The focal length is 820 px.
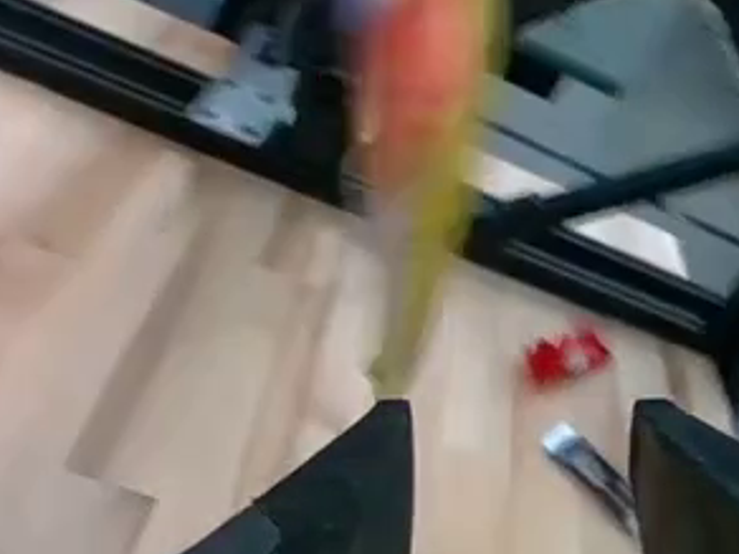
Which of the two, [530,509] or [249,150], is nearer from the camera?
[530,509]

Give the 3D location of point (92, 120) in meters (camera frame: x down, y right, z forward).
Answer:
(-0.106, -0.185, 0.576)

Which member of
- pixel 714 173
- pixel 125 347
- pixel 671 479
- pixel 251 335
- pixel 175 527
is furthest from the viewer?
pixel 714 173

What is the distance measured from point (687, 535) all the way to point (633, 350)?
0.555m

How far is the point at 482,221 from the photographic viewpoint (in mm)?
611

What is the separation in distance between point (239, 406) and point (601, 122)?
3172mm

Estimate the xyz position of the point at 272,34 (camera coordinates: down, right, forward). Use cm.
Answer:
(-20.7, -8.1, 71.4)

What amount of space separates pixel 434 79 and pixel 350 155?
1.660 ft

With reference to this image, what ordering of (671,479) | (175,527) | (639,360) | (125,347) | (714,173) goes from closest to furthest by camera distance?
(671,479) → (175,527) → (125,347) → (714,173) → (639,360)

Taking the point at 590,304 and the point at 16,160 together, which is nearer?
the point at 16,160

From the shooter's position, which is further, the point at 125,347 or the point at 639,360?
the point at 639,360

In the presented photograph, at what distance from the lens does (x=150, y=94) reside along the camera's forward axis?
0.598 m

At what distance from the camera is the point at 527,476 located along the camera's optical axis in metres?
0.469

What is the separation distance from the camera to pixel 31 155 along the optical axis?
52.6 cm

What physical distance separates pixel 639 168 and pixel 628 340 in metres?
0.134

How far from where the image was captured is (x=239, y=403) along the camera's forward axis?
0.435m

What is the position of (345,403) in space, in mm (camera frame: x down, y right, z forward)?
(71, -12, 462)

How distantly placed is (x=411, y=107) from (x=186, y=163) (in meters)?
0.502

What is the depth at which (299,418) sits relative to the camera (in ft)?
1.449

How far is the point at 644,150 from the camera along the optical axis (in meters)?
3.282

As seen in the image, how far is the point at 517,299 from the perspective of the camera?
0.602m

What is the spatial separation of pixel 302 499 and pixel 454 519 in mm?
369

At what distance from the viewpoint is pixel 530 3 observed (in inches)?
4.74
